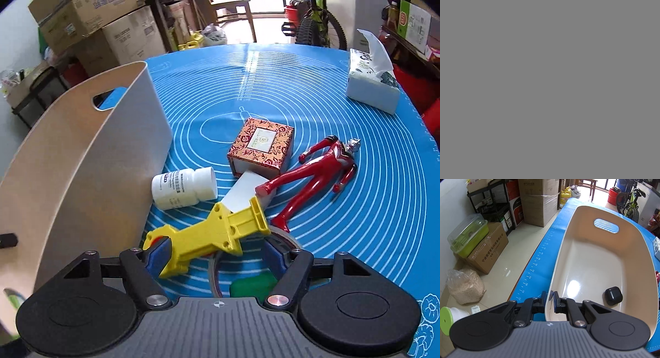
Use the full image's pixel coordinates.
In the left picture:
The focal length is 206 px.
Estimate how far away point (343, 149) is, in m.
0.18
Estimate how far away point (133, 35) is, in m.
0.68
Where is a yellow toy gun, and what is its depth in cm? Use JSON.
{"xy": [214, 231], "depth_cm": 14.9}
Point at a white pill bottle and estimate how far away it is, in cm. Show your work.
Pixel: (184, 187)
Edges: (181, 170), (187, 206)
Span in pixels = √((187 − 181)² + (206 − 170)²) = 36 px
True span ≈ 3.5 cm
Depth = focal length × true span ÷ span in pixels = 206 × 3.5 ÷ 36 = 20.0 cm
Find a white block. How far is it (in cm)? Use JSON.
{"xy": [245, 190], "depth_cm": 18.3}
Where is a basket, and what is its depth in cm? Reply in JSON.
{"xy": [110, 154], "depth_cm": 13.8}
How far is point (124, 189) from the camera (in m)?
0.16
